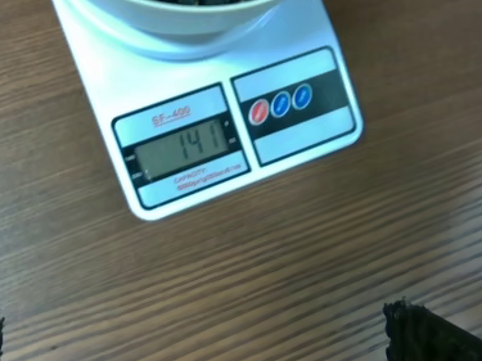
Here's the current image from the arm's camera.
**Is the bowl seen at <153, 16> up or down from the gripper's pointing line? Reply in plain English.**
Move up.

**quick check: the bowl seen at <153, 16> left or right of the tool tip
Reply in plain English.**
Left!

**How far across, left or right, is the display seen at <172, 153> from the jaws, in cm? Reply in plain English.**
1.7 centimetres to the left, approximately.

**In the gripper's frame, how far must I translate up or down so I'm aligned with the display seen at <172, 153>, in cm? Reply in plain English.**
It's 2.1 centimetres down.

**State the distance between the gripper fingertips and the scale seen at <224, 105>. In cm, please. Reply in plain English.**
Around 16.6 centimetres, I'd say.

